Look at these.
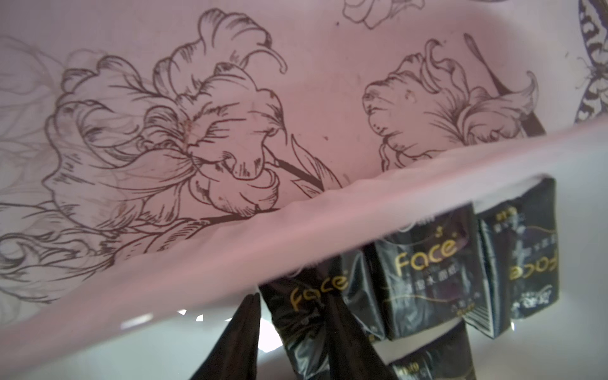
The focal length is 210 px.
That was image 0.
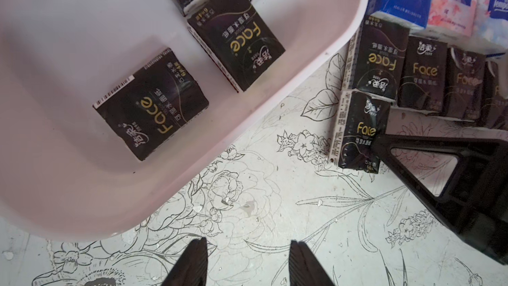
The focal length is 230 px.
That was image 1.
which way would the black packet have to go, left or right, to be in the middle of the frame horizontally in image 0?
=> left
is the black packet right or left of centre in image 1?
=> left
